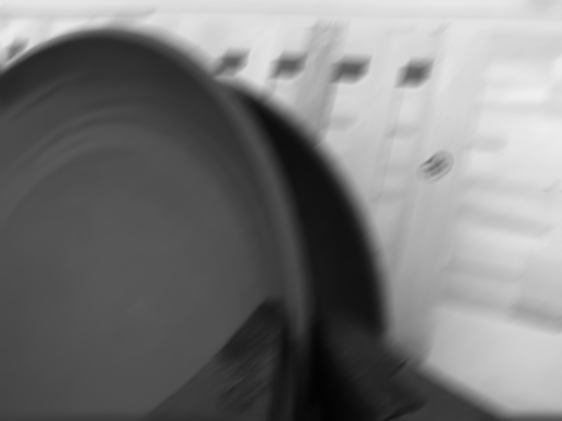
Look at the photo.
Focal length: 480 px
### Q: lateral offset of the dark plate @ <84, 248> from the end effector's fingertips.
left: 6.6cm

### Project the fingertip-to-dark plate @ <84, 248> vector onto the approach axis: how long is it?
4.9cm

